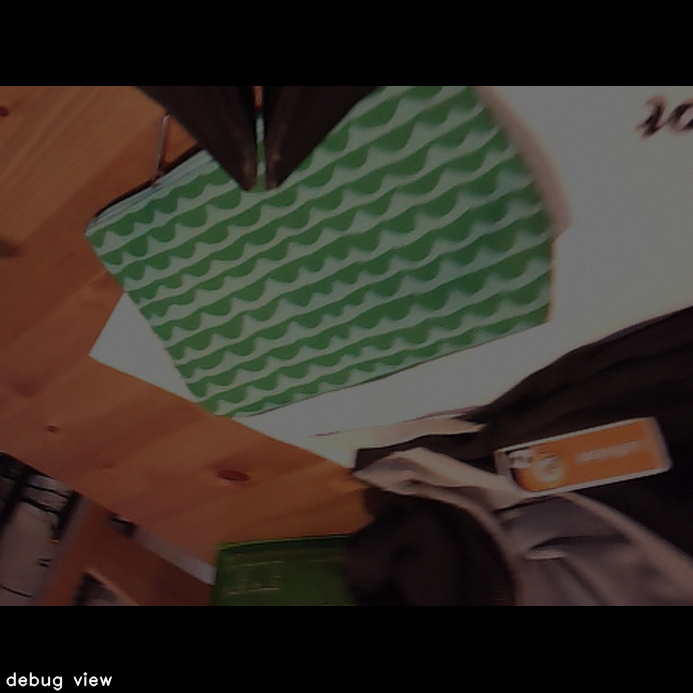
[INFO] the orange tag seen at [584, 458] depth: 0.47 meters
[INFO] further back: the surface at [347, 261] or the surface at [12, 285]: the surface at [12, 285]
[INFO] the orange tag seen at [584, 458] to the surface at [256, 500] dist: 0.28 meters
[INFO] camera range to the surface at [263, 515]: 0.62 meters
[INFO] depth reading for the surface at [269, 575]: 0.63 meters
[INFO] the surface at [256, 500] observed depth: 0.60 meters
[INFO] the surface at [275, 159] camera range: 0.11 meters
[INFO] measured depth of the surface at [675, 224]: 0.34 meters
